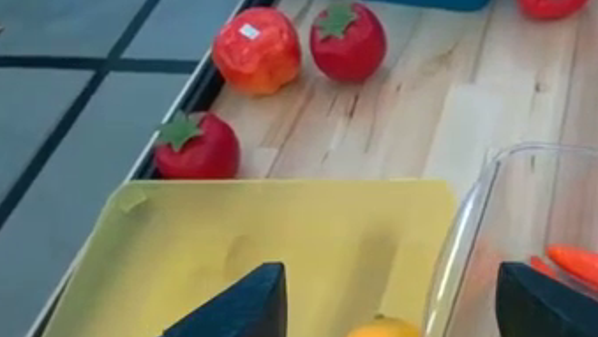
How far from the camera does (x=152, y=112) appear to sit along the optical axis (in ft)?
6.461

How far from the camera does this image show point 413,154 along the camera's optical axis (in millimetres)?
457

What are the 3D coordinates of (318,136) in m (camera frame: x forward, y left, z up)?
(0.502, -0.018, 0.027)

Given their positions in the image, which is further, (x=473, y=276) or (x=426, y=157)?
(x=426, y=157)

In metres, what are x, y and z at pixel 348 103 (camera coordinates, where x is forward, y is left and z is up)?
(0.516, -0.045, 0.058)

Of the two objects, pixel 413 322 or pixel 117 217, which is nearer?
pixel 413 322

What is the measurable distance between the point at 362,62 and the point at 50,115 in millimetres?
1899

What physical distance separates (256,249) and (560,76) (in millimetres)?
284

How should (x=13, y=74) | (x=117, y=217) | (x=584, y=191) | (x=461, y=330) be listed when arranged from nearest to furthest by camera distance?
(x=461, y=330), (x=584, y=191), (x=117, y=217), (x=13, y=74)

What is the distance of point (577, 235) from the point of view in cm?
37.2

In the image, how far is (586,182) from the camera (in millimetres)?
393

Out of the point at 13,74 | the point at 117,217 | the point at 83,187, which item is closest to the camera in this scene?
the point at 117,217

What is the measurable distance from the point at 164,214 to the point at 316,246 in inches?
4.86

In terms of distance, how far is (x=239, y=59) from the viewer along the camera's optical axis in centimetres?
51.7

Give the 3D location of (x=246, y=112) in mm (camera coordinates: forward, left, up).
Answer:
(550, 49, 53)

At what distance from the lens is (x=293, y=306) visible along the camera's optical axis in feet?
1.328

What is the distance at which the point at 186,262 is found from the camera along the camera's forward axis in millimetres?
458

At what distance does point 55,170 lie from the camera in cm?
193.9

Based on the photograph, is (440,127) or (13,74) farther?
(13,74)

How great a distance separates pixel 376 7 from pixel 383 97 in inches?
5.17

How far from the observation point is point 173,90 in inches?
78.80

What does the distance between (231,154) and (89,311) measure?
0.521 feet

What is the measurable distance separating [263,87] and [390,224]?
199 millimetres
